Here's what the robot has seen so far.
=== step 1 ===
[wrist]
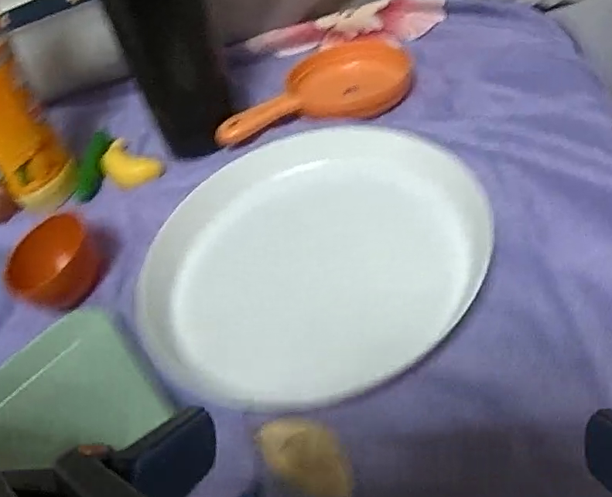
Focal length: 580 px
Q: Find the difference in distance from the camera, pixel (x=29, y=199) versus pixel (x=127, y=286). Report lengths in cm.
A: 7.1 cm
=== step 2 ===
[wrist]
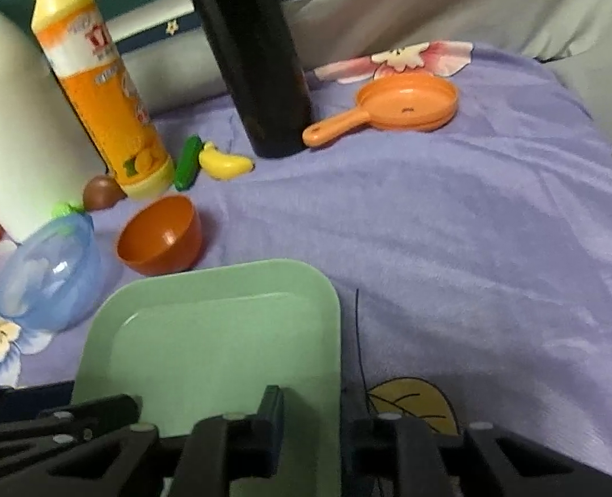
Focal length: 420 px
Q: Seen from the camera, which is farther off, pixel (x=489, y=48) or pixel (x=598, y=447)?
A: Pixel (x=489, y=48)
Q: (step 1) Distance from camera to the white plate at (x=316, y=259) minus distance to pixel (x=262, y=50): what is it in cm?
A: -16.7 cm
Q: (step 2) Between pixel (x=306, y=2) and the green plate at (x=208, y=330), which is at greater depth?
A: Pixel (x=306, y=2)
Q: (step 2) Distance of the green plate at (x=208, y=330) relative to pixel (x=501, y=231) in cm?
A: 18.4 cm
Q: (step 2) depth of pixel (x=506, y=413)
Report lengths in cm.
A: 16.8 cm
